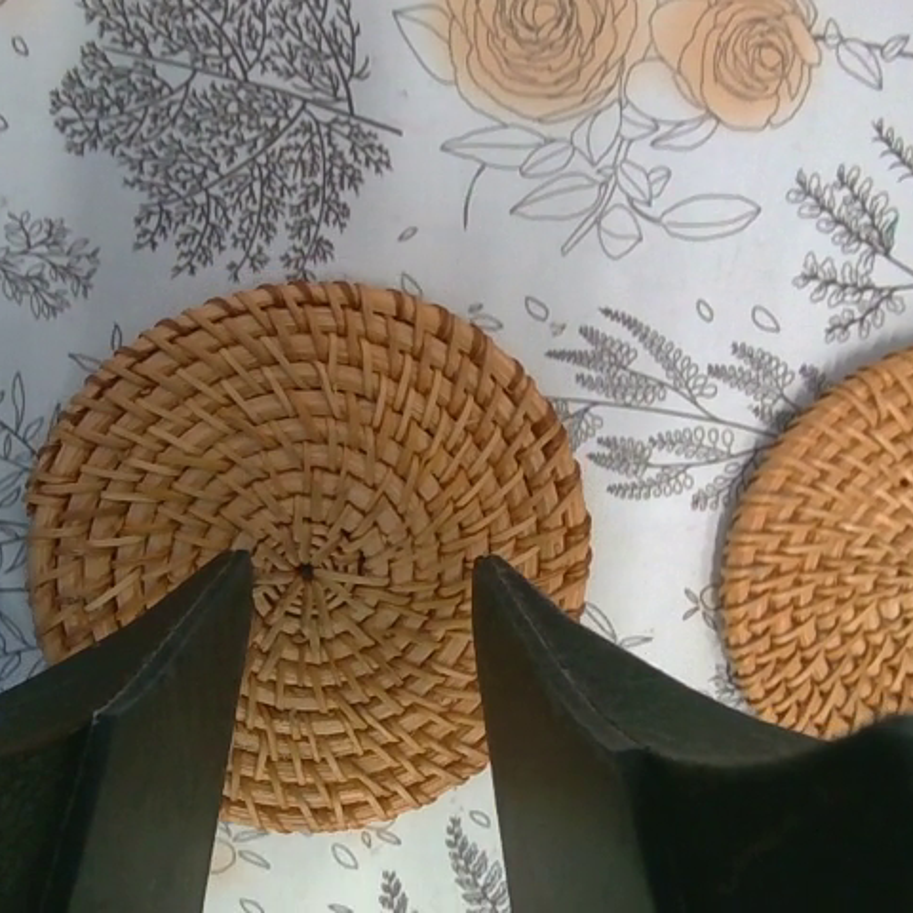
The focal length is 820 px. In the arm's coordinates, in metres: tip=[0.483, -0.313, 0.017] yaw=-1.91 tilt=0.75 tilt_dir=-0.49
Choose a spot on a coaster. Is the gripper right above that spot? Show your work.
Coaster: at (307, 417)
Spot straight below the gripper: (357, 558)
Gap right in the picture ≈ -0.010 m
Gap up in the picture ≈ 0.027 m
Picture right, in the arm's axes = (cos(yaw), sin(yaw)) = (cos(-1.91), sin(-1.91)) = (-0.333, -0.943)
Picture up, in the arm's axes = (-sin(yaw), cos(yaw)) = (0.943, -0.333)
Move = gap right × picture right + gap up × picture up = -0.010 × (-0.333, -0.943) + 0.027 × (0.943, -0.333) = (0.029, 0.000) m
Goal = tip + move = (0.483, -0.313) + (0.029, 0.000) = (0.512, -0.313) m
Distance to move = √(0.029² + 0.000²) = 0.029 m
Lined up (within 0.02 m)? 0.029 ≥ 0.02, so no
